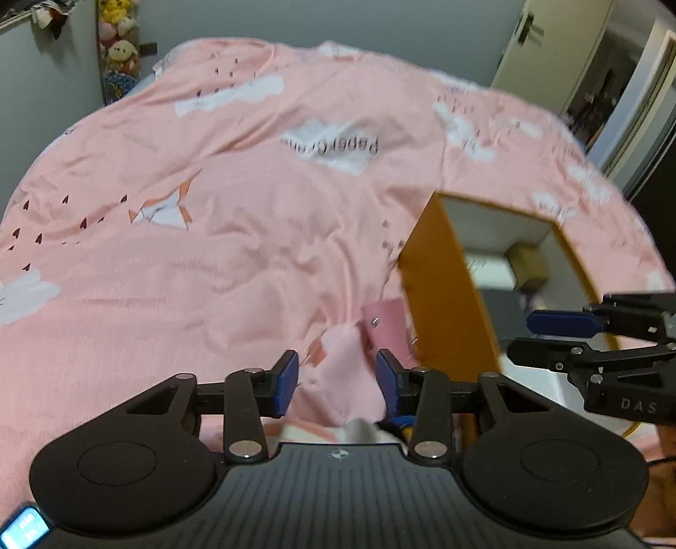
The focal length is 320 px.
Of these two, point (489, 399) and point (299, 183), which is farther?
point (299, 183)

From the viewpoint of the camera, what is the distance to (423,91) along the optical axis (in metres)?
0.546

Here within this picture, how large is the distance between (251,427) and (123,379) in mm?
121

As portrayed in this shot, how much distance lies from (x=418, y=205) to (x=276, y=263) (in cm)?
25.8

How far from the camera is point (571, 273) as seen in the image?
1.035ft

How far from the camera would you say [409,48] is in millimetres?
1465

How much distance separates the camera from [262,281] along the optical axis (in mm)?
256

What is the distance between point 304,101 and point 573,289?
1.609 feet

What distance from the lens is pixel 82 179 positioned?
12.05 inches

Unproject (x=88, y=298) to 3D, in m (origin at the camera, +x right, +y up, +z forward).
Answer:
(-0.173, -0.011, 0.167)

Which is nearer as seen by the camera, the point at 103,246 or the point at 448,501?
the point at 448,501

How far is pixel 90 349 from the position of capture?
139 mm

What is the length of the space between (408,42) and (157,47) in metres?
1.501

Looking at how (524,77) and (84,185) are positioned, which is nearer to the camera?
(84,185)

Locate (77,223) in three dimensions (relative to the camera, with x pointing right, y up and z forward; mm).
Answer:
(-322, 73, 283)

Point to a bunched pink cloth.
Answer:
[342, 380]

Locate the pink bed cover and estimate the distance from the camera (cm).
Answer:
(211, 253), 24.5 cm

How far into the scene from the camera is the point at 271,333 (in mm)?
219

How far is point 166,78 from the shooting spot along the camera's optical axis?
46.6cm
